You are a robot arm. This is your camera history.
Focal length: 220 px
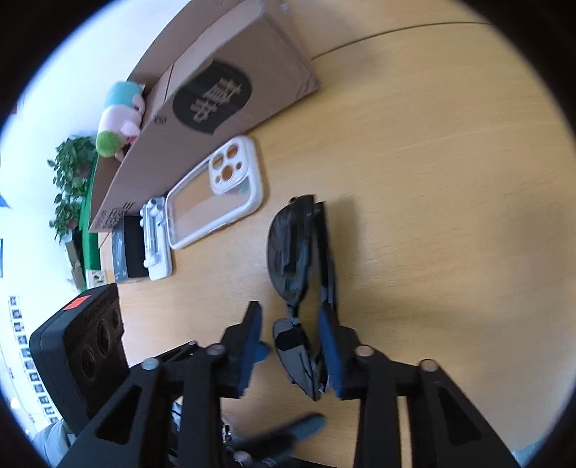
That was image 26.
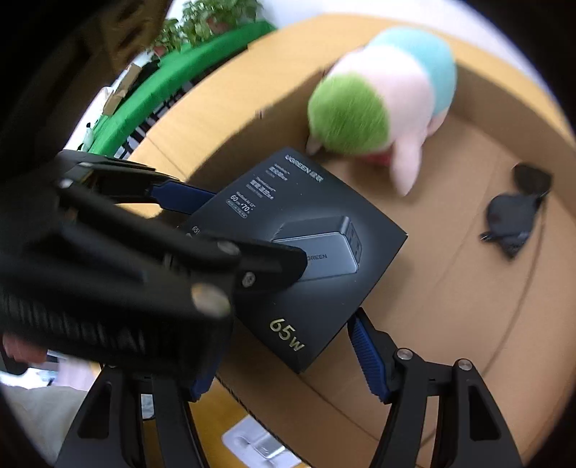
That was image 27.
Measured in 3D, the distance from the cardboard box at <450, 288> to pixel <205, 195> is 23 cm.
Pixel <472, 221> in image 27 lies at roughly 17 cm from the camera.
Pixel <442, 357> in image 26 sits 10 cm from the camera.
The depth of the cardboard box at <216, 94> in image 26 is 11 cm.
